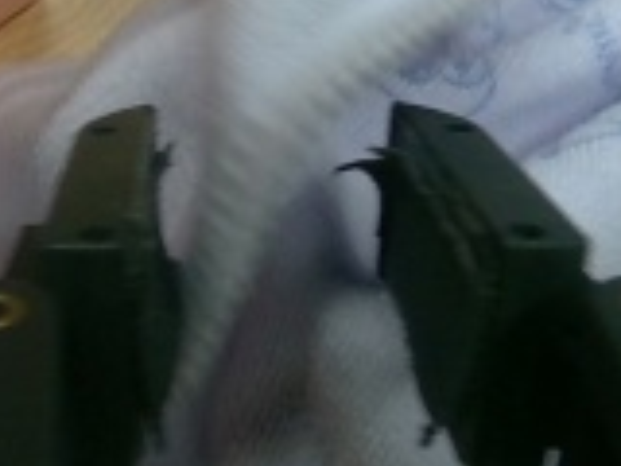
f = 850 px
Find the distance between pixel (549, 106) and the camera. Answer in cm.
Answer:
14.7
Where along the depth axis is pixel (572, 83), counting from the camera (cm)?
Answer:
14.7
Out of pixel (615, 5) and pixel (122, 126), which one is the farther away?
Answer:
pixel (615, 5)
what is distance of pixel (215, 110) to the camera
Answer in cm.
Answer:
10.7
